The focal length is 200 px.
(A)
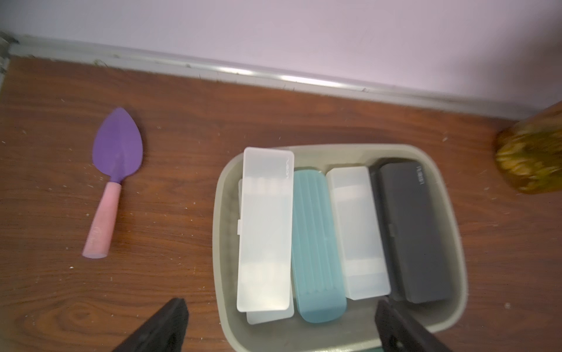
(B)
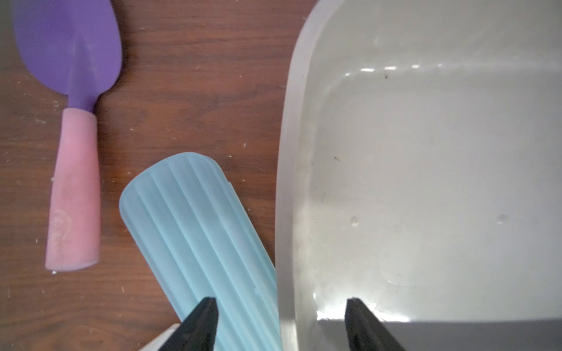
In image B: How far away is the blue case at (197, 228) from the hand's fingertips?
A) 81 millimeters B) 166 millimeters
A) 81 millimeters
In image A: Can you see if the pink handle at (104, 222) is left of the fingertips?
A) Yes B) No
A) Yes
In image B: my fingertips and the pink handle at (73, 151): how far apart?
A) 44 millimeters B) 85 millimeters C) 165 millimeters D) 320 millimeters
C) 165 millimeters
